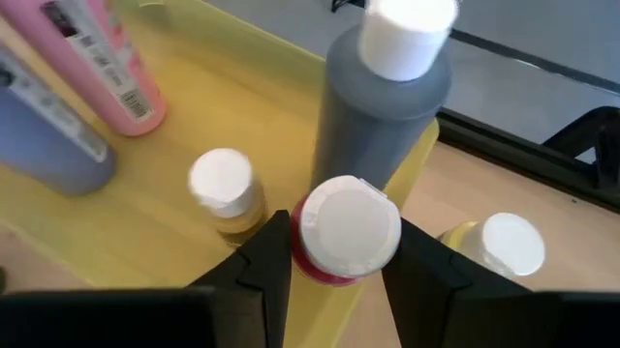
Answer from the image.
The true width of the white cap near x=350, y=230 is 1 inch.
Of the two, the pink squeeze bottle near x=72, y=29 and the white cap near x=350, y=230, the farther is the pink squeeze bottle.
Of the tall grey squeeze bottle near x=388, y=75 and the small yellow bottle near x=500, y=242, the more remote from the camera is the small yellow bottle.
